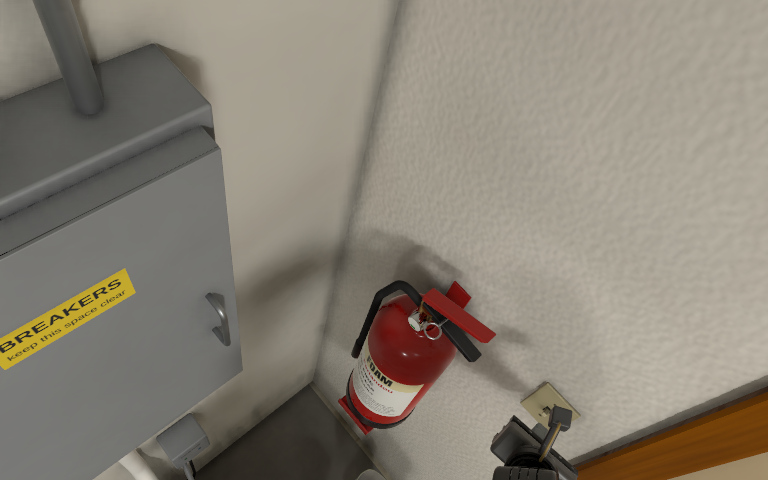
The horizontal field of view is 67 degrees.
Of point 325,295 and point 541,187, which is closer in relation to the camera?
point 541,187

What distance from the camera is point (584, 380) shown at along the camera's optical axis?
83.8cm

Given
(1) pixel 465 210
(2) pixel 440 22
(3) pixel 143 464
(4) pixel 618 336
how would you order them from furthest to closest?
(3) pixel 143 464
(1) pixel 465 210
(4) pixel 618 336
(2) pixel 440 22

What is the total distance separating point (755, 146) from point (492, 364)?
61.7cm

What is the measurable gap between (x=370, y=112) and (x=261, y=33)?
1.004 feet

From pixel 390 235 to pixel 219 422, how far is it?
85.8cm

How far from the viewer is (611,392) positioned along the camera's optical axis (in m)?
0.81

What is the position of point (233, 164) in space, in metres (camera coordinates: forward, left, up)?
(0.727, 0.190, 0.095)

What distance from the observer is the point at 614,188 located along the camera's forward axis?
2.035 feet

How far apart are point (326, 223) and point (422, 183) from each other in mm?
258

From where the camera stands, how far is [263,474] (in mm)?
1833

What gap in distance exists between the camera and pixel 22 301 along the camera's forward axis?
0.44 m

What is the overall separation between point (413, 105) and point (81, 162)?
0.48 m

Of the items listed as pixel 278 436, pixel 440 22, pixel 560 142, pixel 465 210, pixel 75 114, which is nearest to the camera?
pixel 75 114

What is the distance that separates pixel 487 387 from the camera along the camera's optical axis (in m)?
1.07

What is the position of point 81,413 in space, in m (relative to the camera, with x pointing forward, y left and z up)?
(0.654, 0.343, -0.197)

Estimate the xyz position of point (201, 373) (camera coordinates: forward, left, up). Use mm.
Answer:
(829, 262, -192)

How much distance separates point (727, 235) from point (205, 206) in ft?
1.61

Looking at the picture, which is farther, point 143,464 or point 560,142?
point 143,464

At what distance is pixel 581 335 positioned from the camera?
2.593ft

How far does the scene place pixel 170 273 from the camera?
0.56 m

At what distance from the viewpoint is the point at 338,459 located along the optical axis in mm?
1895

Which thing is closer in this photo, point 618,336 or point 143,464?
point 618,336
